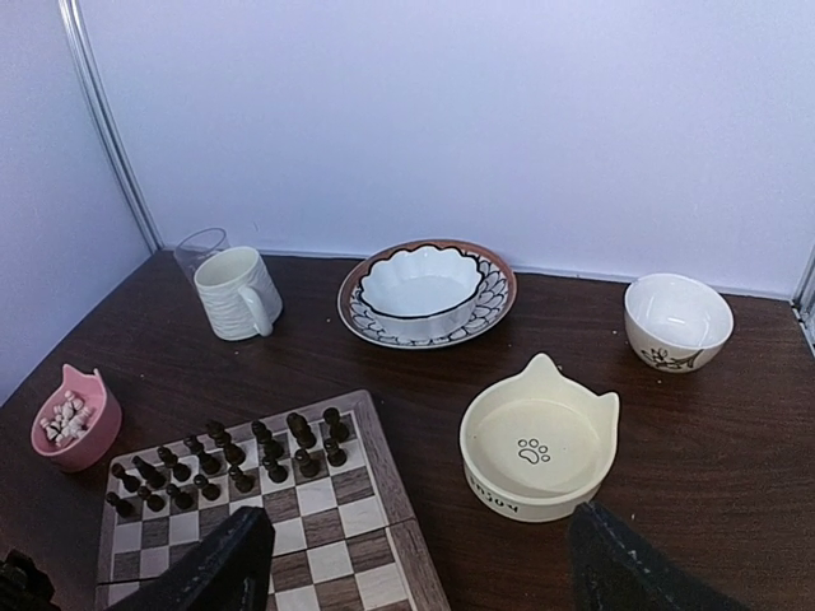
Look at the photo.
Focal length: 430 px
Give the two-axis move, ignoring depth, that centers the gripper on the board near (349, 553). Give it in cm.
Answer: 4.9 cm to the left, 19.0 cm down.
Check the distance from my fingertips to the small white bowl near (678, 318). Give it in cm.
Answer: 42.7 cm.
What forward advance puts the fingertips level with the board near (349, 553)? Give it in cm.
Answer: 11.6 cm.
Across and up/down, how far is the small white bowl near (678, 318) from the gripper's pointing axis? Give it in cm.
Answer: 28.4 cm to the right, 9.4 cm down.
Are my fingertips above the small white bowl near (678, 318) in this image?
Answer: No.
